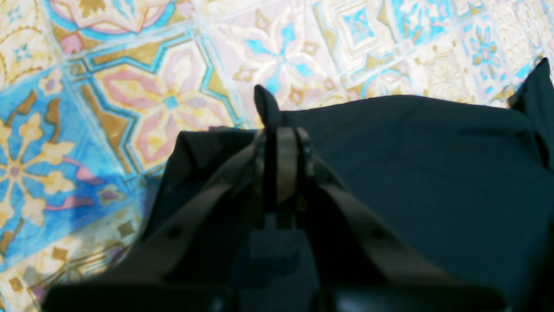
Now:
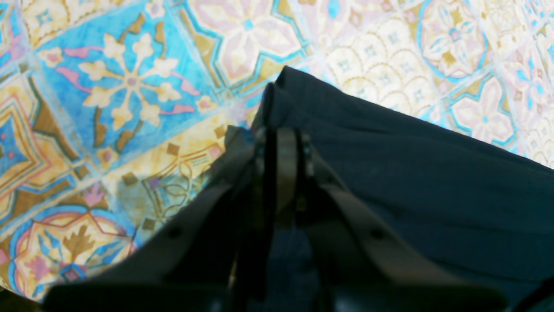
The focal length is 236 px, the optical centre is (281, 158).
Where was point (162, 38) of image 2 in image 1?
[56, 118]
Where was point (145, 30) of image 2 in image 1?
[35, 110]
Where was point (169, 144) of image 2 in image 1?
[55, 249]
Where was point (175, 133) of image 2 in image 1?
[62, 234]
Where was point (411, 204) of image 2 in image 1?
hidden
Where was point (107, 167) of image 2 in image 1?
out of view
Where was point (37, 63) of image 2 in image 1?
out of view
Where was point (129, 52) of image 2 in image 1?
[15, 136]
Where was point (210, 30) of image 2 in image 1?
[123, 108]
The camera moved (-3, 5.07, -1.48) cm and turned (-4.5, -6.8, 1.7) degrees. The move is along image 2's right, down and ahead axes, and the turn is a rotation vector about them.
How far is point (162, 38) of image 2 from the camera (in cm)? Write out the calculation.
Same point in image 1: (56, 118)
Lens distortion: small
With the camera's turn undone = (56, 118) rotated by (4.5, 6.8, -1.7) degrees = (100, 109)
Shift in y = 109 - 38 = 71 px
Pixels from centre = 109 - 158 = -49 px
Depth = (focal length × move down - pixels from centre × move ahead) / shift = (236 × 5.07 - (-49) × (-1.48)) / 71 = (1196.52 - 72.52) / 71 = 1124 / 71 = 15.8 cm
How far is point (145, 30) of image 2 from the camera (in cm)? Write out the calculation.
Same point in image 1: (35, 110)
Lens distortion: too large to triangulate
Depth ≈ 15.5 cm
